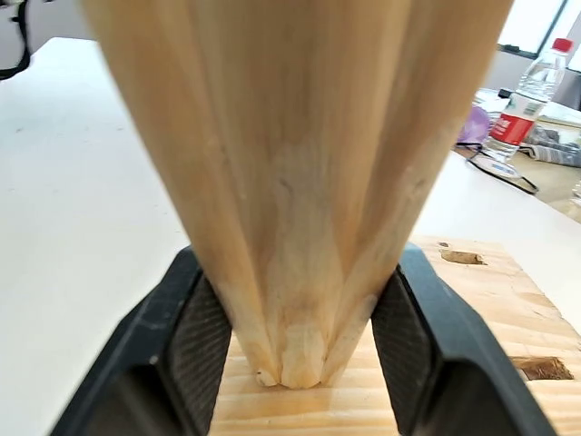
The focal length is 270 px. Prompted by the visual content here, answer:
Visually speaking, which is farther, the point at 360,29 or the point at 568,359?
the point at 568,359

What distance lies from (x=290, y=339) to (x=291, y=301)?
1.8 centimetres

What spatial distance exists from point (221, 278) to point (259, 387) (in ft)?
0.21

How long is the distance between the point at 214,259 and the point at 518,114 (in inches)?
22.55

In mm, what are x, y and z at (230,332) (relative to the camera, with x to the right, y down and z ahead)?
(-20, 32, 81)

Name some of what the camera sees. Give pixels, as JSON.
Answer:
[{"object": "leg", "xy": [300, 181]}]

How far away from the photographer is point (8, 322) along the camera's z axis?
0.467ft

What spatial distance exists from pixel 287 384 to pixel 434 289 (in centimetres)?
6.9

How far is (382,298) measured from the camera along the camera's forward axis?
0.07m

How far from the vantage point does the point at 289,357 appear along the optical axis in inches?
3.39

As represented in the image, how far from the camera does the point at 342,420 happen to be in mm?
98

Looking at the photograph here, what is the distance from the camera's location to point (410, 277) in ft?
0.20

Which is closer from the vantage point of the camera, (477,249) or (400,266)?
(400,266)

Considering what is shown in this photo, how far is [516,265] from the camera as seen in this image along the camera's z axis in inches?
7.58

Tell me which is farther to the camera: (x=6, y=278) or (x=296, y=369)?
(x=6, y=278)

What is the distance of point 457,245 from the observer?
0.20 metres

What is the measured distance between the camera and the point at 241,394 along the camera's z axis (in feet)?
0.34

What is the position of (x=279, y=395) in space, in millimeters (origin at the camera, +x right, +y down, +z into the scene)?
(-7, 63, 102)
